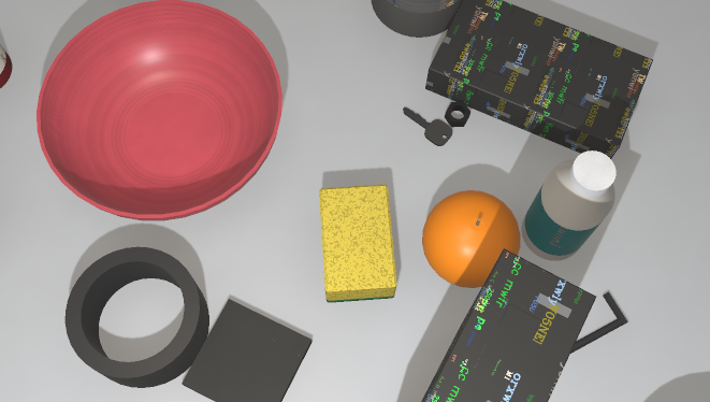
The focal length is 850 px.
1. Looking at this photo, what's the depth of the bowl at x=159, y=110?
~29.3 inches
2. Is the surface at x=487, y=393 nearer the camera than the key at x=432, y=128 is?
yes
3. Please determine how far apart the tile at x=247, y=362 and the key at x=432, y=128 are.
~10.0 inches
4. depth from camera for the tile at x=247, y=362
~26.0 inches
